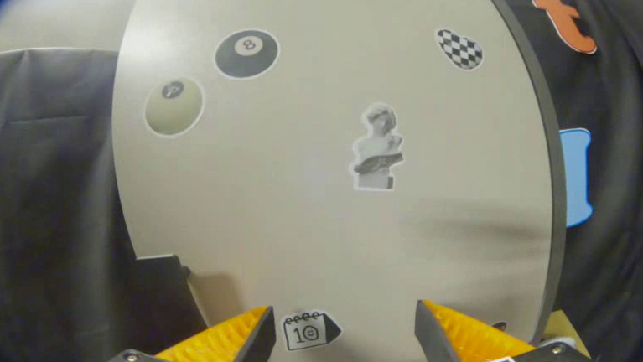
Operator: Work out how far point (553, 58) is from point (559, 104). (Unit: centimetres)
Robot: 17.7
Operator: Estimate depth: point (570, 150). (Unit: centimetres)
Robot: 57.1
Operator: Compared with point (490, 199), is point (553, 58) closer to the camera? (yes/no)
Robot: No
